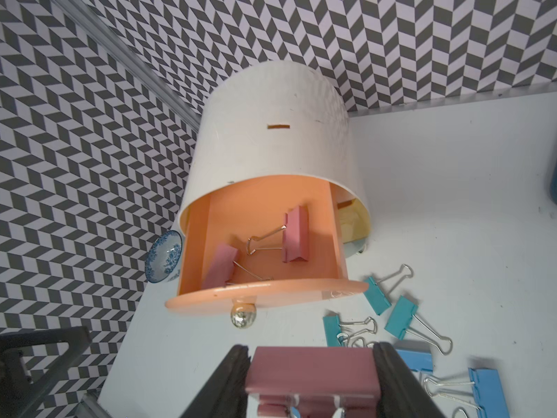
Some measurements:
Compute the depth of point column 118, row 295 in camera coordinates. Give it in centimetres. 63.6 cm.
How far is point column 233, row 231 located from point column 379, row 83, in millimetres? 393 mm.
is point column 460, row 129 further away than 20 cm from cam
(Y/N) Y.
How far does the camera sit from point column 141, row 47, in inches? 23.1 in.
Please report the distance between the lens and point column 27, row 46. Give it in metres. 0.493 m.
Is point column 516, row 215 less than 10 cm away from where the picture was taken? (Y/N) N.
